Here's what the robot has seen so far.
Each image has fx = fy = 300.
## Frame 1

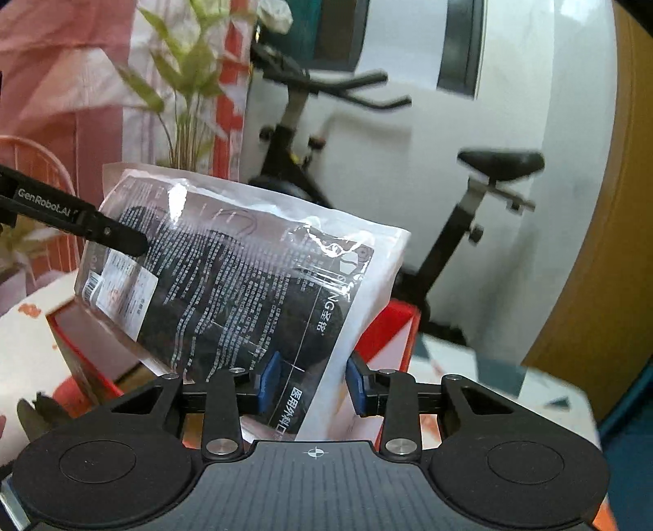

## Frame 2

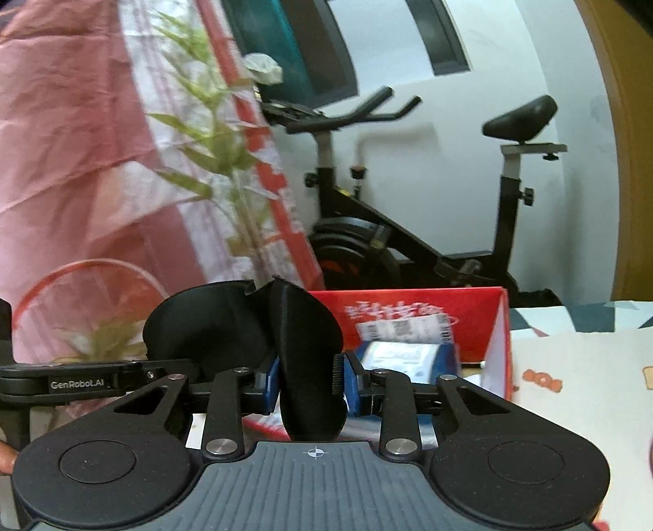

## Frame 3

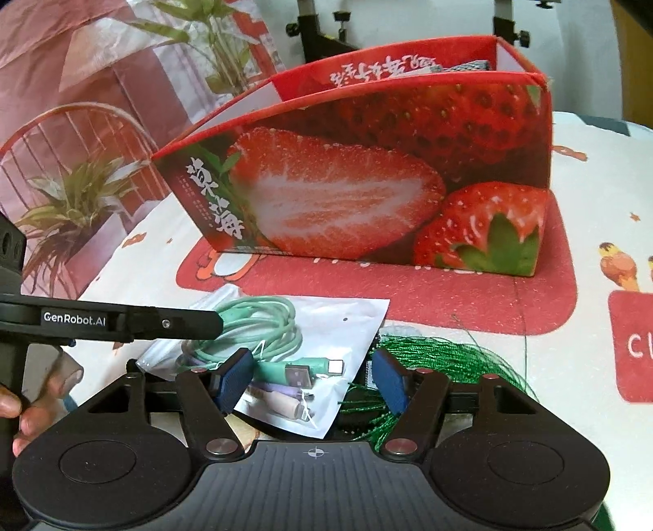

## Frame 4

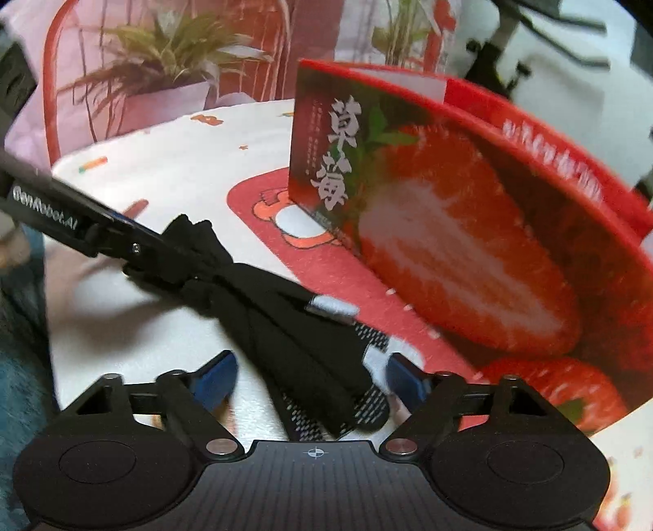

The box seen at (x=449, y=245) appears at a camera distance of 152 millimetres.
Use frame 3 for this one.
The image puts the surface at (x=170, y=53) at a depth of 457 millimetres.
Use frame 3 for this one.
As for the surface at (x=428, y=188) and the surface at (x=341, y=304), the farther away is the surface at (x=341, y=304).
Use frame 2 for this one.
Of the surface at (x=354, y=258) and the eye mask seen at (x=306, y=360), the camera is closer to the eye mask seen at (x=306, y=360).
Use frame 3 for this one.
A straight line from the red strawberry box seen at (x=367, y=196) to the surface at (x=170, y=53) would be 628 millimetres long.
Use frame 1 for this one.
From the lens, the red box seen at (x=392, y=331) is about 311 millimetres away.
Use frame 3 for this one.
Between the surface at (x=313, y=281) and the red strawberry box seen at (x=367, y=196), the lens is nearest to the red strawberry box seen at (x=367, y=196).
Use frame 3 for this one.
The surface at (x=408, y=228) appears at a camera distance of 181 millimetres.
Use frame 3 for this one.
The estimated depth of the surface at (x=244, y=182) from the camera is 211 millimetres.
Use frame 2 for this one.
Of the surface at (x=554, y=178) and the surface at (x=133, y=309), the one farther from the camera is the surface at (x=554, y=178).
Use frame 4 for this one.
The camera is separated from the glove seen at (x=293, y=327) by 148 millimetres.
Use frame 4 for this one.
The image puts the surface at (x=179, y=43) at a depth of 309 millimetres.
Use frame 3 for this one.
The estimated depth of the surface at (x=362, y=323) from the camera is 184 millimetres.
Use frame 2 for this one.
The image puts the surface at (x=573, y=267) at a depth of 794 millimetres.
